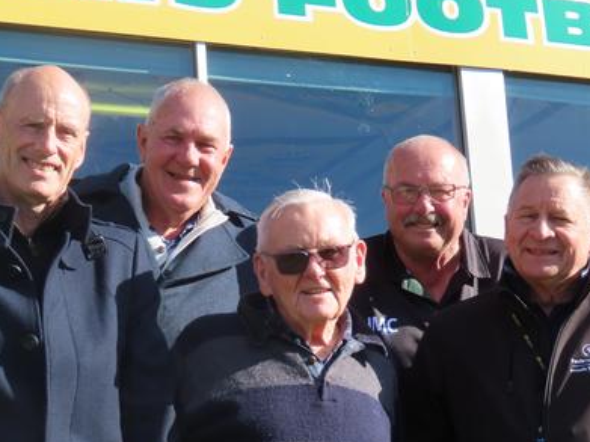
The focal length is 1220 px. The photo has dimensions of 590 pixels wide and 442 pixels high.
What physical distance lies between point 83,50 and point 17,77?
116 inches

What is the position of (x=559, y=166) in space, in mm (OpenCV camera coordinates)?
(641, -132, 2967)

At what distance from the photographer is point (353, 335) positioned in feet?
9.20

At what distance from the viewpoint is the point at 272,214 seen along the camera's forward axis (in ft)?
8.90

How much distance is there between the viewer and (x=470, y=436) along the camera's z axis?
2819mm

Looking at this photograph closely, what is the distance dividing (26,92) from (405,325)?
48.5 inches

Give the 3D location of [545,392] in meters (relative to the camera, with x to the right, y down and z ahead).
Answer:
(0.57, 0.39, 2.76)

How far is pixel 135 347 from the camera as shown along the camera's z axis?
252 cm

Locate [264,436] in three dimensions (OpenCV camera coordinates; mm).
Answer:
(-62, 443, 2485)

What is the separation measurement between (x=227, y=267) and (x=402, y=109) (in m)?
3.21

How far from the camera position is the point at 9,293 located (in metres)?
2.39

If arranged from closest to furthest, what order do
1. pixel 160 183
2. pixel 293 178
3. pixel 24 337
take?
pixel 24 337 → pixel 160 183 → pixel 293 178

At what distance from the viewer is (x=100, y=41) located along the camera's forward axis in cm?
547

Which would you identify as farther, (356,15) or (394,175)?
(356,15)

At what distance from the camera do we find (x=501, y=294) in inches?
117

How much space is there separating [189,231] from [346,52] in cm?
295

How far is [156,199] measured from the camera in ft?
10.5

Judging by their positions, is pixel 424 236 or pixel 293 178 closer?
pixel 424 236

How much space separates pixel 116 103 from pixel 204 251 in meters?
2.55

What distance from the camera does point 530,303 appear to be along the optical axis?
2.92m

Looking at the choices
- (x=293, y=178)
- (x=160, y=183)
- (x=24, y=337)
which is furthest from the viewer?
(x=293, y=178)

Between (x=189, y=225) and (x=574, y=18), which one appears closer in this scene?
(x=189, y=225)

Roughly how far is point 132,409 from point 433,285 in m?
1.21
